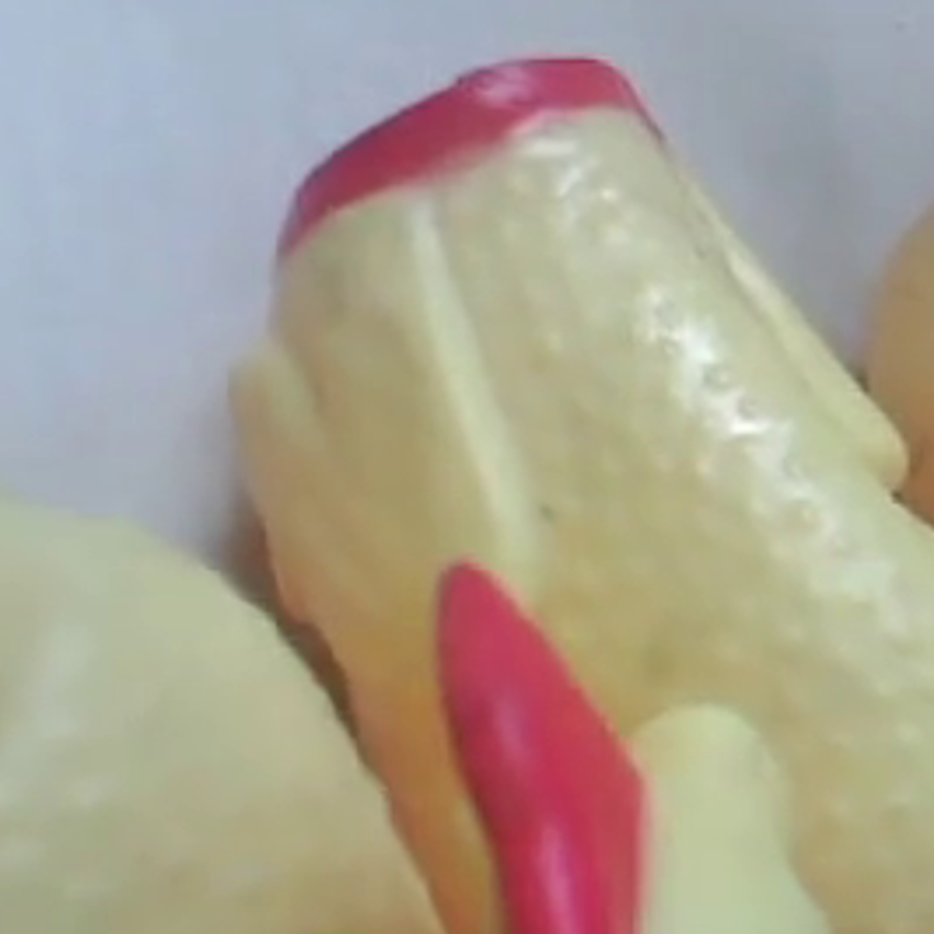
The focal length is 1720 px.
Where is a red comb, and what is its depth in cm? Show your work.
Location: (484, 106)
Opposite edges: (293, 194), (619, 76)
Size in the image = sqrt((619 - 293)^2 + (194 - 76)^2) = 347 px
Actual size ≈ 3.7 cm
Depth = focal length * actual size / size in the image = 1720 * 3.7 / 347 = 18.3 cm
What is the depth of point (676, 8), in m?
0.266
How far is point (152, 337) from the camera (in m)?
0.203
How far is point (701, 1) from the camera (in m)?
0.270
